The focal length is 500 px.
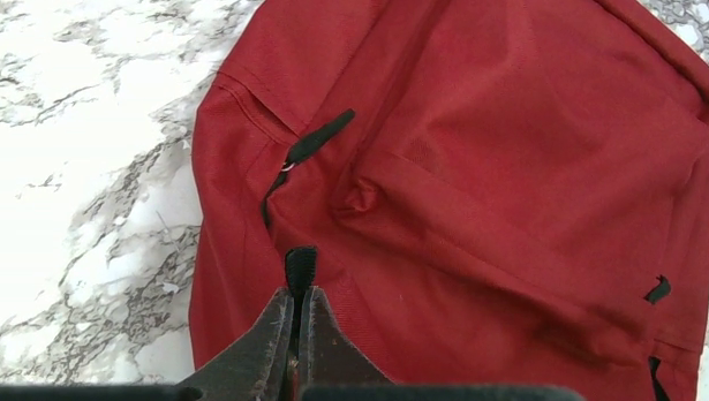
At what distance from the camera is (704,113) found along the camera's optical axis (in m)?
0.42

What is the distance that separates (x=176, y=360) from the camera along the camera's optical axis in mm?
268

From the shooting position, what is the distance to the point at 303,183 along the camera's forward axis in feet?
0.92

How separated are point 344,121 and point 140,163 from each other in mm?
120

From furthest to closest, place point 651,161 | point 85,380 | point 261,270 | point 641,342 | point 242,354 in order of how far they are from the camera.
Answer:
1. point 651,161
2. point 641,342
3. point 85,380
4. point 261,270
5. point 242,354

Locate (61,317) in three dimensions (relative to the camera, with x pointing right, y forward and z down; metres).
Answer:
(-0.155, 0.249, 0.061)

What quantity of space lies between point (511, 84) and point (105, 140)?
0.763 ft

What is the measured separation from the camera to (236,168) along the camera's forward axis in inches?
10.39

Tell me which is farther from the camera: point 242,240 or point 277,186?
point 277,186

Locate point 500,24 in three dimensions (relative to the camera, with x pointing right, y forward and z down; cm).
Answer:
(8.3, 29.7, -10.0)

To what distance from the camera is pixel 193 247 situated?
0.939 feet

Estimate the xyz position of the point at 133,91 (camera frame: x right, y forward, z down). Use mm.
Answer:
(-131, 292, -64)

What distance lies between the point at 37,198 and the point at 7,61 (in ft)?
0.26

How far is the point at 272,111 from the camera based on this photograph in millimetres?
283

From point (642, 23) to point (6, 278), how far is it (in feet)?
1.52

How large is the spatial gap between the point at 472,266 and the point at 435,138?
7.1cm

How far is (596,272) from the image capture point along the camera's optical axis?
0.30 metres

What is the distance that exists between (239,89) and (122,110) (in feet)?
0.24

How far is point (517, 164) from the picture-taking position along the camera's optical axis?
29.6cm

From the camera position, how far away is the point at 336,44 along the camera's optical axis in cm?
30.1

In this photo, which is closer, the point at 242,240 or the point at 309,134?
the point at 242,240

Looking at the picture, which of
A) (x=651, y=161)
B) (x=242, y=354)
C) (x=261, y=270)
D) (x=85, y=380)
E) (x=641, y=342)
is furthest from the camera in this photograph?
(x=651, y=161)

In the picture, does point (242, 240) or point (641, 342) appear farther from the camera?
point (641, 342)
